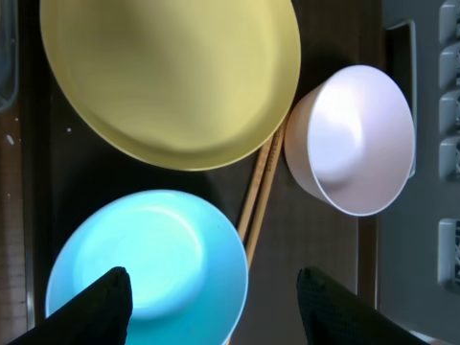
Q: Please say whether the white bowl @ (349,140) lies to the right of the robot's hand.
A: Yes
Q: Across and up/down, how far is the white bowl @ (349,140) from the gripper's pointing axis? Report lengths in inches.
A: 5.1 inches to the right; 1.2 inches down
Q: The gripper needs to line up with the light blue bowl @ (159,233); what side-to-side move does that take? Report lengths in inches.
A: 1.5 inches to the left
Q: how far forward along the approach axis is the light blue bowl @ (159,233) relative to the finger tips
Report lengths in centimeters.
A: 11.5 centimeters
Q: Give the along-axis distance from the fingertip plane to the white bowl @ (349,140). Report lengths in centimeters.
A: 20.8 centimeters
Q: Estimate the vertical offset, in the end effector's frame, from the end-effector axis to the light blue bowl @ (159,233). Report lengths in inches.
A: 2.7 inches down
